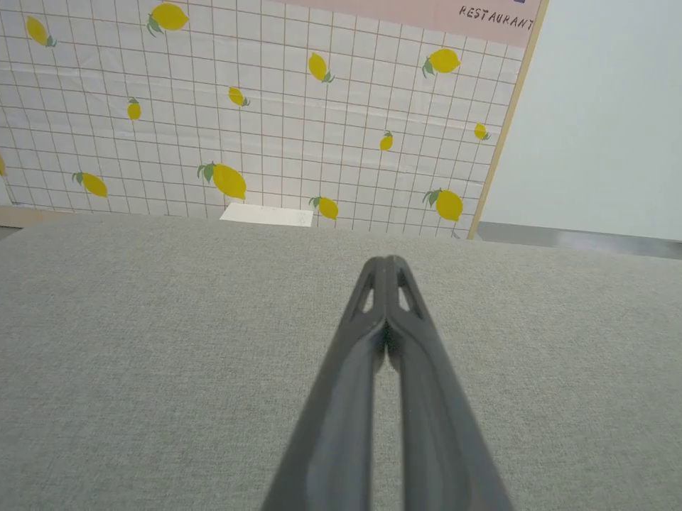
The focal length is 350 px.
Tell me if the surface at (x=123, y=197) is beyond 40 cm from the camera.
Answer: Yes
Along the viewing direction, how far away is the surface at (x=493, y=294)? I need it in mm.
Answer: 349 mm.
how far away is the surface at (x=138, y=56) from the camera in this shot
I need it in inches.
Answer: 30 in from the camera.
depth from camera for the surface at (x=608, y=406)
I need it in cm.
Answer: Around 24 cm.
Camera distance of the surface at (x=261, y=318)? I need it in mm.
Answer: Around 295 mm.
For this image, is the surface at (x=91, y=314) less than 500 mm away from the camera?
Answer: Yes
